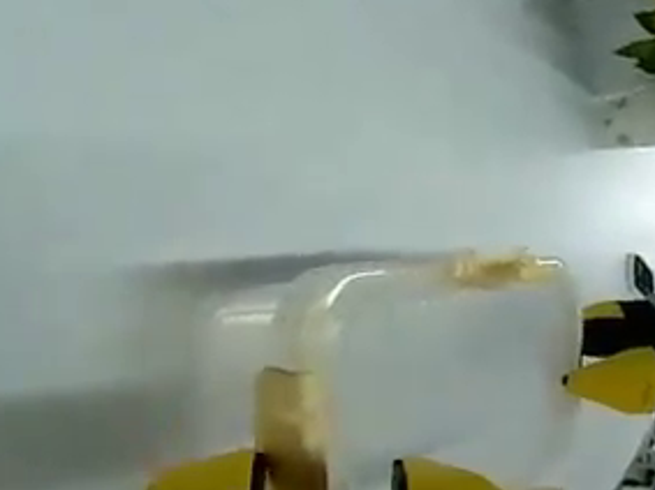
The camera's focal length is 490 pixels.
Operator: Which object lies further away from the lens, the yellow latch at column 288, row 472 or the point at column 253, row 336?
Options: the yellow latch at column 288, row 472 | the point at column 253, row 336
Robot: the point at column 253, row 336
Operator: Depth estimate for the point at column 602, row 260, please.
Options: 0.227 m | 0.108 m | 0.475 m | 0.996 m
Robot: 0.475 m
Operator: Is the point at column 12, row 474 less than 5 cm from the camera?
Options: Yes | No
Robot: No
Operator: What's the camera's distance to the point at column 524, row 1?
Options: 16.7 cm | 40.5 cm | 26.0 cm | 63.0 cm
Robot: 40.5 cm
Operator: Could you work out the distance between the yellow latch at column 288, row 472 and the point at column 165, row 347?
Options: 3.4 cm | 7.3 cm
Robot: 7.3 cm
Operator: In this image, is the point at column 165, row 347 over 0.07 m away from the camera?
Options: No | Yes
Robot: Yes
